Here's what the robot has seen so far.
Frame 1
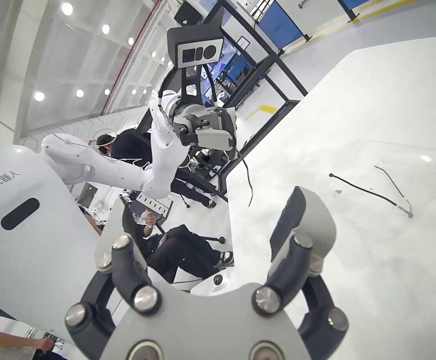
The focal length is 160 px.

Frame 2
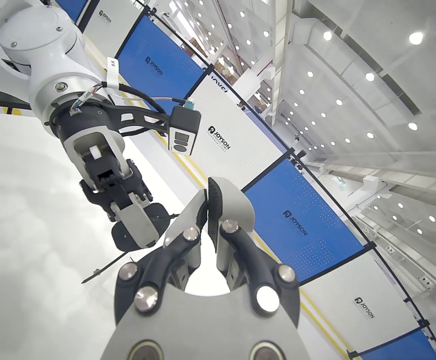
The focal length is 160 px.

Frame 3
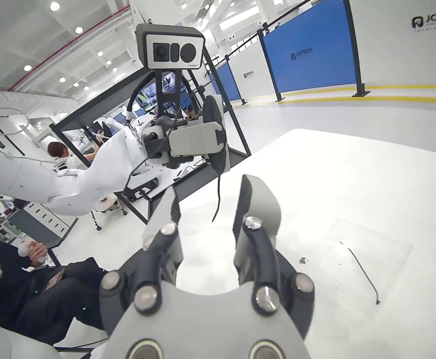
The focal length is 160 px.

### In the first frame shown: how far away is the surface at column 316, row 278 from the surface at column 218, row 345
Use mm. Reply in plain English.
My estimate is 53 millimetres.

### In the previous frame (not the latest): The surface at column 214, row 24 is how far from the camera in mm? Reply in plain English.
Maybe 4428 millimetres.

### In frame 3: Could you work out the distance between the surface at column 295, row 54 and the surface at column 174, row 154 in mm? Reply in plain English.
They're about 1920 millimetres apart.

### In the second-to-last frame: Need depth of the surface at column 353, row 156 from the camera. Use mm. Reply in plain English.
The depth is 4539 millimetres.

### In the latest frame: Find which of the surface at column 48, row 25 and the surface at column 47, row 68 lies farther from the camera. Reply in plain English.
The surface at column 47, row 68 is the farther one.

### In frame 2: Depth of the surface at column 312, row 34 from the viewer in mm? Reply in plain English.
I'd say 2909 millimetres.

